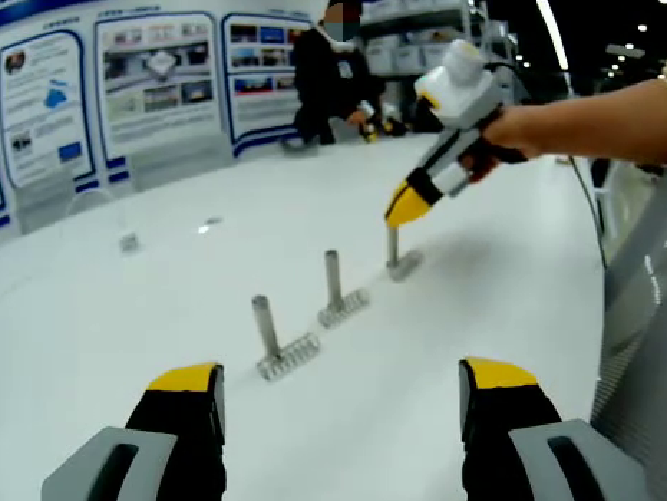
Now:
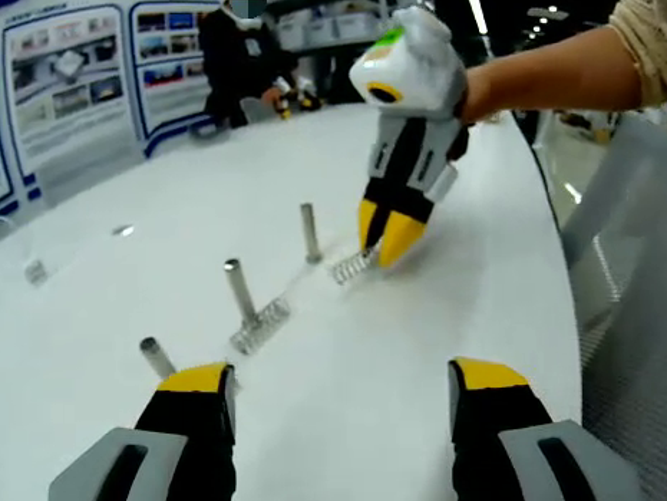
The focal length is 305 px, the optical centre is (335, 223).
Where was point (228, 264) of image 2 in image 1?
[327, 254]
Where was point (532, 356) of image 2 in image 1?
[560, 361]
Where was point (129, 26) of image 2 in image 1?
[222, 35]
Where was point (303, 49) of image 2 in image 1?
[390, 74]
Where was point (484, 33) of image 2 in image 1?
[565, 69]
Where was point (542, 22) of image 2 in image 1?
[620, 60]
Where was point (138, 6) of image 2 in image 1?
[230, 17]
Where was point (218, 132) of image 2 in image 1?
[308, 147]
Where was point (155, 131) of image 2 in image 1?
[243, 137]
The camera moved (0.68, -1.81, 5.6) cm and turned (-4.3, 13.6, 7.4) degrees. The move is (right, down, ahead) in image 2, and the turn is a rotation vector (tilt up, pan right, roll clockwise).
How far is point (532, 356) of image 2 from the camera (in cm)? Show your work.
Match in image 1: (560, 361)
Lens distortion: too large to triangulate
Depth ≈ 16.1 cm
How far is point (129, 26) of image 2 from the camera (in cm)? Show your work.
Match in image 1: (222, 35)
Lens distortion: too large to triangulate
Depth ≈ 150.8 cm
